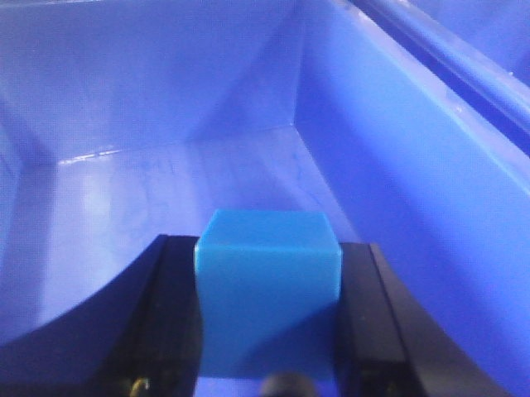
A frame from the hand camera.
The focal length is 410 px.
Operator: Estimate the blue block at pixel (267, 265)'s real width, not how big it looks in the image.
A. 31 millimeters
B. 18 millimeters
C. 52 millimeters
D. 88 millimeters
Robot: A. 31 millimeters
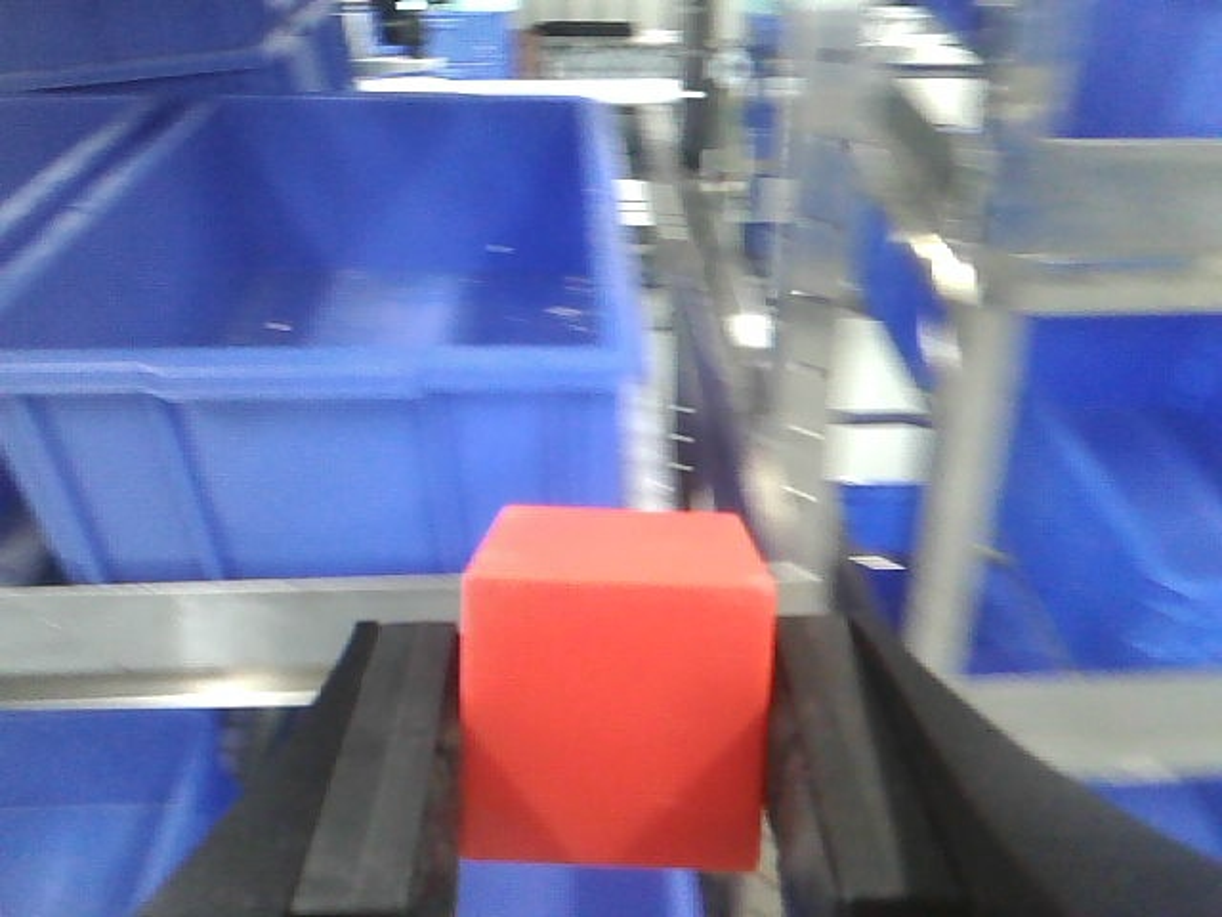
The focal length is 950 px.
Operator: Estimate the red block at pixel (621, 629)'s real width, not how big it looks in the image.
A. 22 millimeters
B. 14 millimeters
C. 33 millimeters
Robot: C. 33 millimeters
